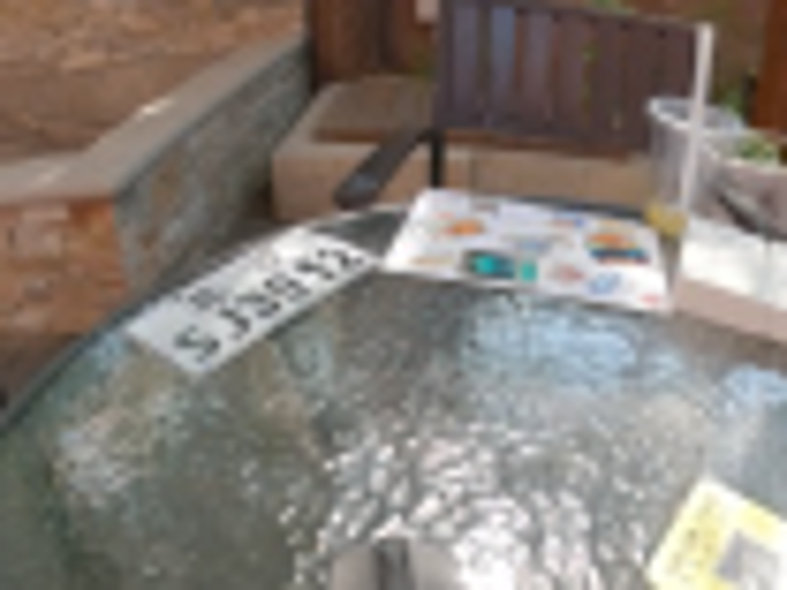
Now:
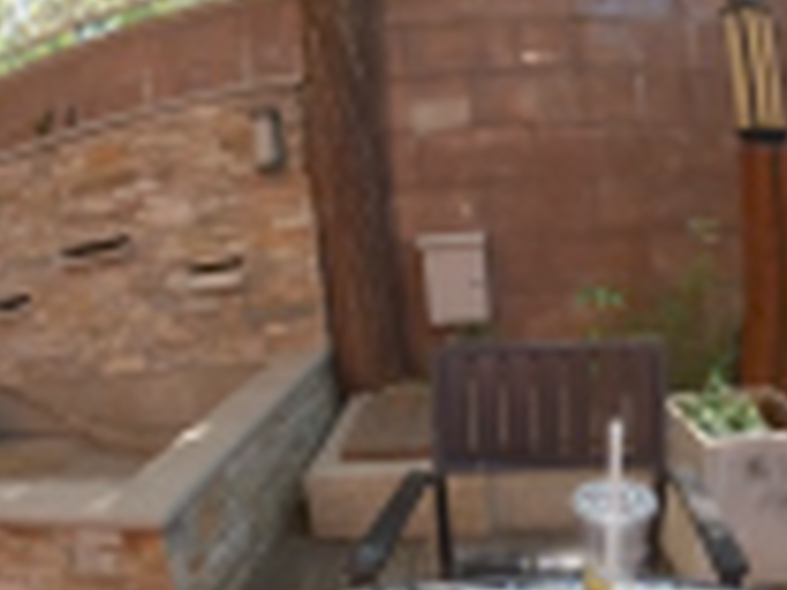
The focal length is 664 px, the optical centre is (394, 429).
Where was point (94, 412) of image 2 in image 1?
[47, 111]
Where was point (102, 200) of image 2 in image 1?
out of view
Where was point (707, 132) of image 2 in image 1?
out of view
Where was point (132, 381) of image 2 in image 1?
[91, 76]
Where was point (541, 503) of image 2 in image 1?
hidden
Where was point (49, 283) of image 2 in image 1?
out of view
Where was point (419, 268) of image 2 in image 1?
out of view
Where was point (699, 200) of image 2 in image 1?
out of view
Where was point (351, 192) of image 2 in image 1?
out of view
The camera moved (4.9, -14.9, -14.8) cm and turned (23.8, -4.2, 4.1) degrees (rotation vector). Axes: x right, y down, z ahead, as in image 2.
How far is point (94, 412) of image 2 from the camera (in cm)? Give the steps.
In image 1: (47, 111)
Lens distortion: too large to triangulate
Depth by eye ≈ 374.5 cm
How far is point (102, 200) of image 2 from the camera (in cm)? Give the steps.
In image 1: out of view, so can't triangulate
Depth by eye ≈ 332.8 cm
